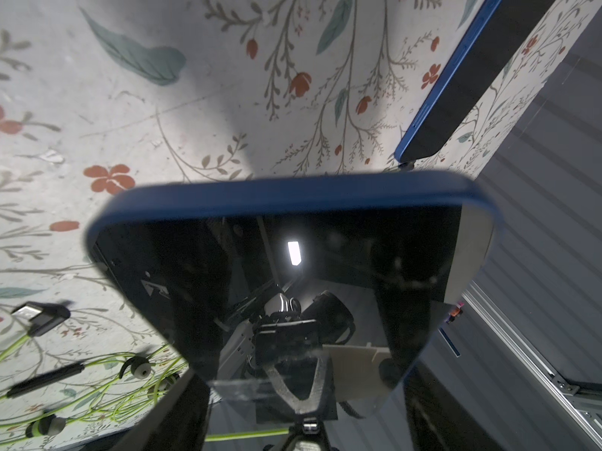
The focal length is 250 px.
- pixel (380, 148) camera range: 0.208 m
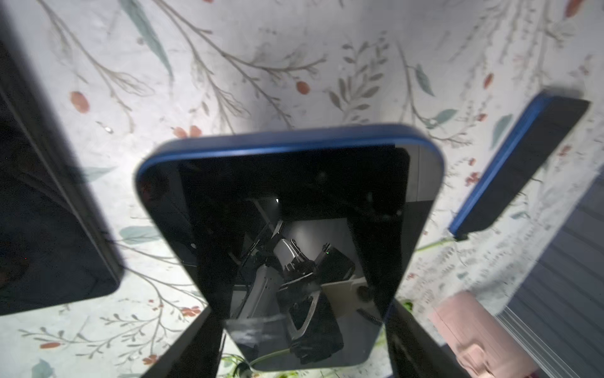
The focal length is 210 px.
- pixel (64, 121) camera range: 0.091 m
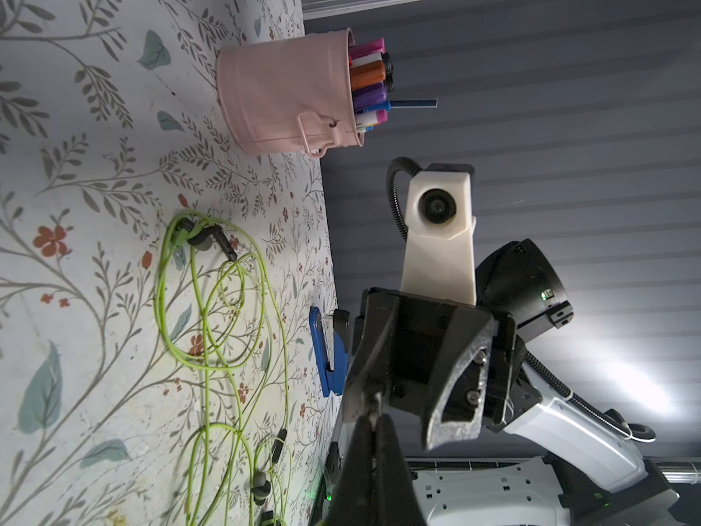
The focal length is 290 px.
- pixel (575, 172) camera range: 0.558 m
